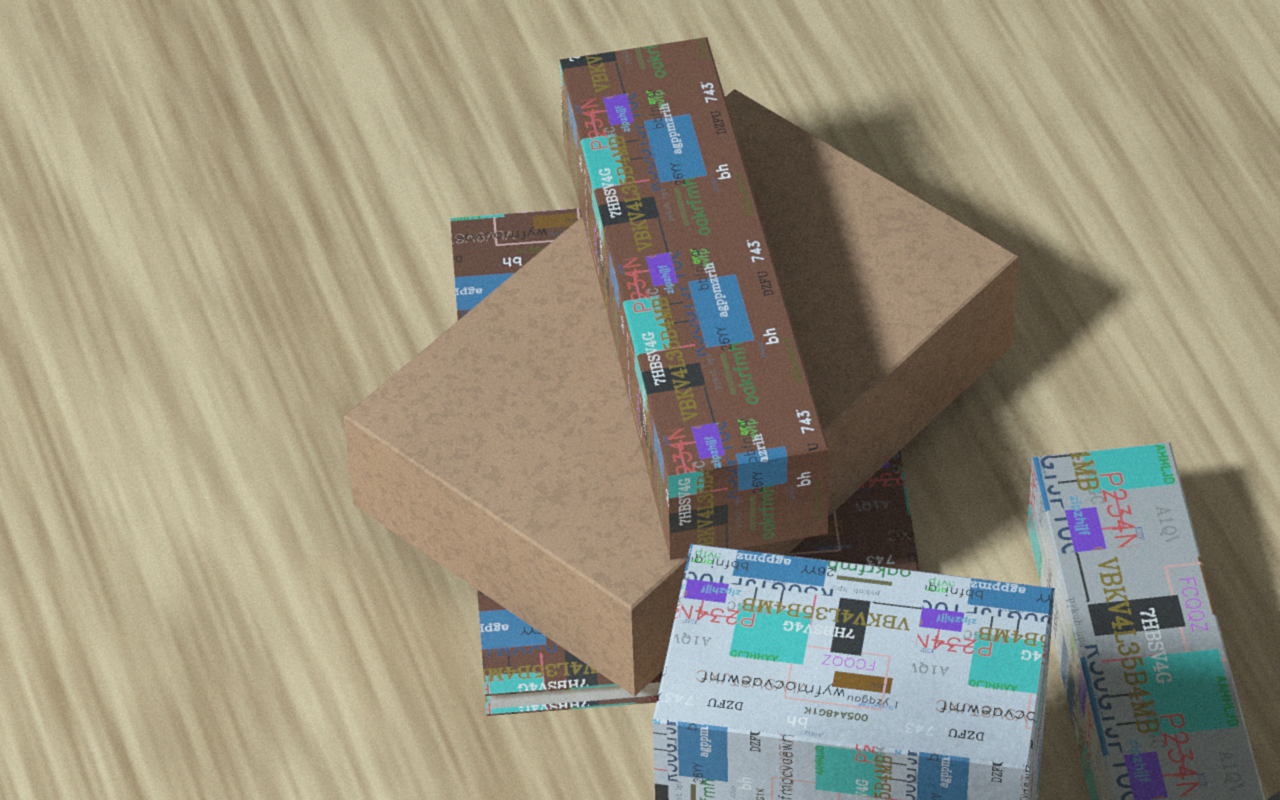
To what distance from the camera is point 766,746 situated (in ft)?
3.630

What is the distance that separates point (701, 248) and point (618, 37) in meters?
0.218

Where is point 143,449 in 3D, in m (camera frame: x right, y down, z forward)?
(-0.162, 0.016, 1.385)

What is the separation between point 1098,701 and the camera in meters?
1.263

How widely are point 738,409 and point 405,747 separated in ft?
0.493

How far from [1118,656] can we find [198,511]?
0.303 m

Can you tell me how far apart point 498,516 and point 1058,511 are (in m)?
0.173

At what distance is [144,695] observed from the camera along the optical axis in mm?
1319

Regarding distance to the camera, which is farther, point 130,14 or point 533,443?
point 130,14

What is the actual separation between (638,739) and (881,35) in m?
0.320

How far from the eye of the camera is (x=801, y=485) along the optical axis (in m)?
1.263

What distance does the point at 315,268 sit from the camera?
143.6cm

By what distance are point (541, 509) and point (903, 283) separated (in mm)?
146

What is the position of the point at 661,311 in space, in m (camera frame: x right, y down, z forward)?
(0.007, -0.027, 1.290)

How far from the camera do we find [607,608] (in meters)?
1.276

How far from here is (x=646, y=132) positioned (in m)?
1.340

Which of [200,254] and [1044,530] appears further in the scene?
[200,254]

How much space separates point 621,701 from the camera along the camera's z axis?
4.303 feet

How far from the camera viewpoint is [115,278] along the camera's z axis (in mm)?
1435

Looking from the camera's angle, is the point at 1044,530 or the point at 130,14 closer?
the point at 1044,530

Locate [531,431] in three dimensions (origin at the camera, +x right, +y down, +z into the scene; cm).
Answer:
(-3.4, 1.0, 131.3)
